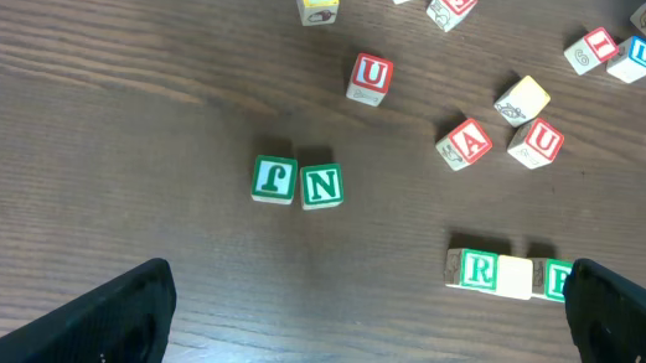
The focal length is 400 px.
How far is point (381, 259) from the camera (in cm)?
32.3
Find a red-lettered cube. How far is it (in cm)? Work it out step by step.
Location: (466, 144)
Opposite edges: (446, 159), (483, 131)
Apparent size = sqrt((483 - 446)^2 + (159 - 131)^2) = 46 px
Physical size: about 3.9 cm
Depth = focal length * physical size / apparent size = 400 * 3.9 / 46 = 33.9 cm
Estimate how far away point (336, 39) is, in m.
0.367
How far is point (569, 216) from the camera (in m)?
0.367
